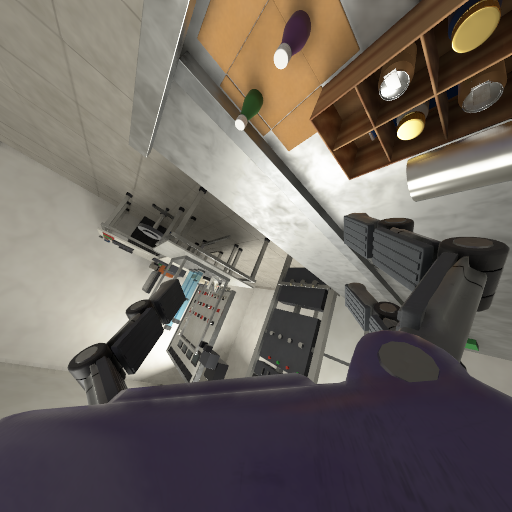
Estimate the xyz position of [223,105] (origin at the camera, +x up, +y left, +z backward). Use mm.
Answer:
(341, 74, -420)

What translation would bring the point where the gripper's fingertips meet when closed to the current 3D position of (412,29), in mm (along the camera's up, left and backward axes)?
(282, -181, -71)

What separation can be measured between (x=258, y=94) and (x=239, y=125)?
3.33 inches

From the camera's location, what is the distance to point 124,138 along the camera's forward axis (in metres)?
1.931

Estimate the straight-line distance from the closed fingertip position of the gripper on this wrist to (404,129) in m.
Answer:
0.350

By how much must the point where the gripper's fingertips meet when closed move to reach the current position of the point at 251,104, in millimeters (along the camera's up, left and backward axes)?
(328, 12, -234)

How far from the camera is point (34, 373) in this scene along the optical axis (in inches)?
123.26

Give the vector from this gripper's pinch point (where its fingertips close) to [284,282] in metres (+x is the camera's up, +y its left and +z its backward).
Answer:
(-0.304, -0.342, -2.098)

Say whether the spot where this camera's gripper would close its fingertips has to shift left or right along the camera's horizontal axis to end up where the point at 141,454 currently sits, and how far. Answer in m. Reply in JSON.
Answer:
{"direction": "left", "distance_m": 0.018}

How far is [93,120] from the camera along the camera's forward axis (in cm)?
185.8

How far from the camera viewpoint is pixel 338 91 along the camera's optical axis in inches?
11.23

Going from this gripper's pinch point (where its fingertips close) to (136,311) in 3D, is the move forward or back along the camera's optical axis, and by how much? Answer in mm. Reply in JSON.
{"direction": "back", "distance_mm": 33}

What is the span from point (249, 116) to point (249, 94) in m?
0.047

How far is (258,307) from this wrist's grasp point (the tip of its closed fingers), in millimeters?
5741

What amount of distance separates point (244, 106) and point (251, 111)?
0.055ft

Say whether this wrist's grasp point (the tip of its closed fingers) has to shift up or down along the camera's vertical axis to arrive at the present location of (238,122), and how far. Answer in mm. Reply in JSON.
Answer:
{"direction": "up", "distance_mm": 284}

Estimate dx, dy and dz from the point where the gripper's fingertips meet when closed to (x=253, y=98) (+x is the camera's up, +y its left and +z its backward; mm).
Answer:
(341, 8, -236)

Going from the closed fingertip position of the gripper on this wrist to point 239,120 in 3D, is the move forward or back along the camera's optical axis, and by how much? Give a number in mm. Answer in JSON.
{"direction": "forward", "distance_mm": 221}

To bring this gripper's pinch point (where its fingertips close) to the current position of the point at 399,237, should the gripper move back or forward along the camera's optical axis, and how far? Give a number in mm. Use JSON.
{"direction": "back", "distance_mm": 70}

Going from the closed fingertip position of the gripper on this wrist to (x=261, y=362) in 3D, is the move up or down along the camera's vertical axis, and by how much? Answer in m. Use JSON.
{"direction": "down", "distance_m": 1.087}
